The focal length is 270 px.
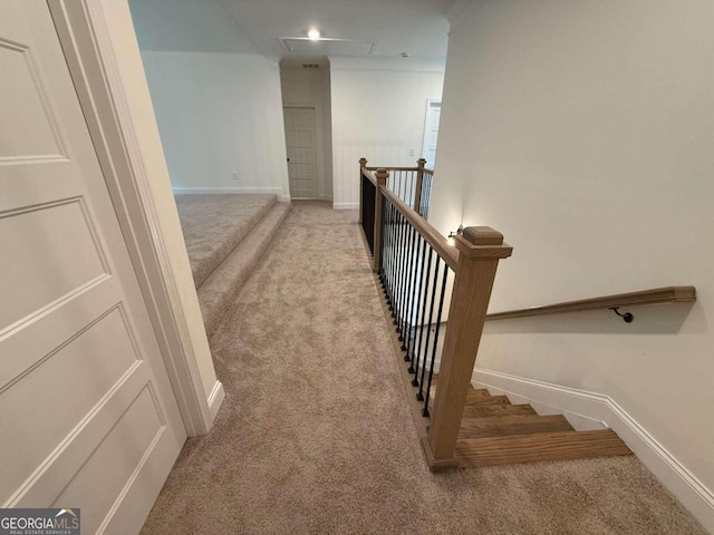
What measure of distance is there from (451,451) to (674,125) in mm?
1525

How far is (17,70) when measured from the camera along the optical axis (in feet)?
1.87

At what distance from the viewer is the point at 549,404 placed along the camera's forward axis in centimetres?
166

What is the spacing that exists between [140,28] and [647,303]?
578cm

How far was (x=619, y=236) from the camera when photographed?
1.26m

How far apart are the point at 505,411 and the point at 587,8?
7.71 feet

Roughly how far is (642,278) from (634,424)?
2.07 ft

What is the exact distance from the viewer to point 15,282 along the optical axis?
58 centimetres

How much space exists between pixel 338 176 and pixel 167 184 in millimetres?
4804

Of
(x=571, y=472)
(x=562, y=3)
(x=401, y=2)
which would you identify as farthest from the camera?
(x=401, y=2)

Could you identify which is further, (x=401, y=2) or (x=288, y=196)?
(x=288, y=196)

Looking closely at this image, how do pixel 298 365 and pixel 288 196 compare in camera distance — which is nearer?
pixel 298 365

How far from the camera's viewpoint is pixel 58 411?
0.67 m

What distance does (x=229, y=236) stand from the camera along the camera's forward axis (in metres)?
2.85

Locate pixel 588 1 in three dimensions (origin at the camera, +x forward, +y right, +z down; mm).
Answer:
(1441, 1221, -1404)

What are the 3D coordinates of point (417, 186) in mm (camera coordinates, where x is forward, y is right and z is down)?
(5023, 1118, -1487)

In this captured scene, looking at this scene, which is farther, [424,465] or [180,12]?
[180,12]

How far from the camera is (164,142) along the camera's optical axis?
15.6 ft

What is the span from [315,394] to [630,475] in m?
1.35

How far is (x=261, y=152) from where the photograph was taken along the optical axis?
4.96m

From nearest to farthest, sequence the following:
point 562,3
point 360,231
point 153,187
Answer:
1. point 153,187
2. point 562,3
3. point 360,231

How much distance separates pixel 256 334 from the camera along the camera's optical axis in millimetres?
1884

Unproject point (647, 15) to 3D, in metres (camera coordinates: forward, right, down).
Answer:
(1.15, 1.23, -1.07)
